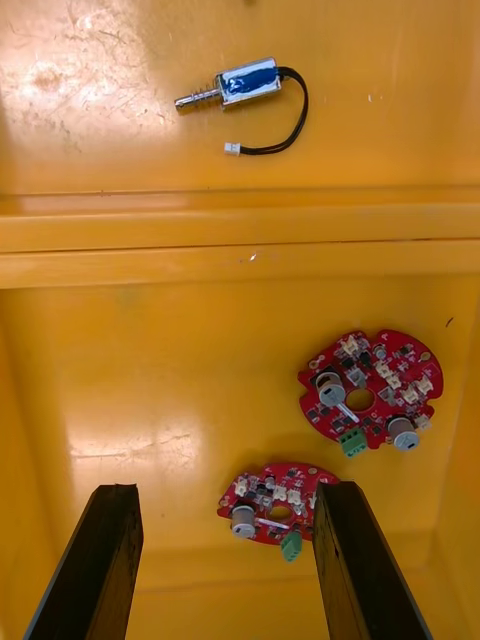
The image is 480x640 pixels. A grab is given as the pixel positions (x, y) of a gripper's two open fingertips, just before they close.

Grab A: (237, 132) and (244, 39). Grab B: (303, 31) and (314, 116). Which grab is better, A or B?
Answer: A

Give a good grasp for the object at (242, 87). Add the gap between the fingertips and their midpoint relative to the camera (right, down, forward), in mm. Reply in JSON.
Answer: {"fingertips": [[234, 44], [247, 128]], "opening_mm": 40, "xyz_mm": [5, -115, 201]}

